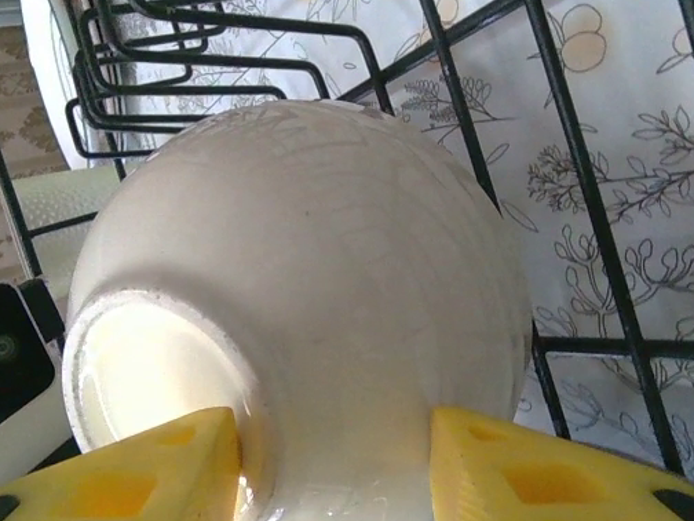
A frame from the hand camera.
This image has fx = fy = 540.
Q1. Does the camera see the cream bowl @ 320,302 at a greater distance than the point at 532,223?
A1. nope

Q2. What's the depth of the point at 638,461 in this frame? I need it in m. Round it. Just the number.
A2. 0.15

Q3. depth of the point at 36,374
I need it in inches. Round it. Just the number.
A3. 7

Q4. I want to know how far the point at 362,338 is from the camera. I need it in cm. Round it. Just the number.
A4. 9

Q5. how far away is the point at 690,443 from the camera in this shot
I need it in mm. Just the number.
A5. 137

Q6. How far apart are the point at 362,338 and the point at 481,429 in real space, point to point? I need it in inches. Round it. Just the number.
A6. 1

